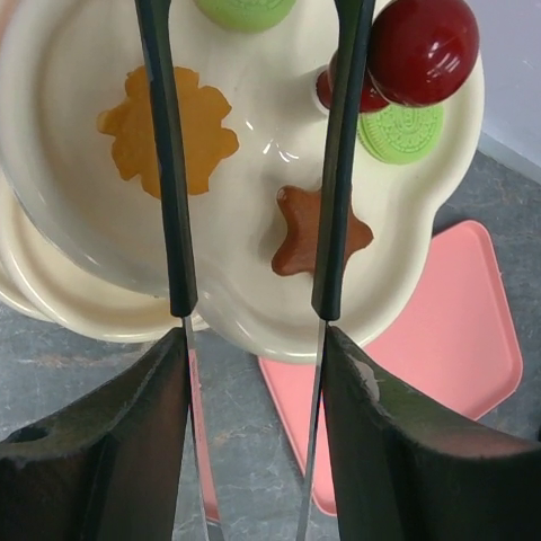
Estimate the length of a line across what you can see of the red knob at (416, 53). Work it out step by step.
Real size ≈ 2.6 cm
Edge pixels: (369, 53), (477, 53)
Size in the image = 477 - 369 = 108 px
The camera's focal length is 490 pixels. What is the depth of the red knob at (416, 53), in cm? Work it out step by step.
Distance = focal length · real size / size in the image = 490 · 2.6 / 108 = 11.8 cm
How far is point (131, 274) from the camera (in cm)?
16.2
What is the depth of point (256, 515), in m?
0.466
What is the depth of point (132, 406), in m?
0.086
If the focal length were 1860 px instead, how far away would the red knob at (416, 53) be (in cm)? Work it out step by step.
Distance = focal length · real size / size in the image = 1860 · 2.6 / 108 = 44.8 cm
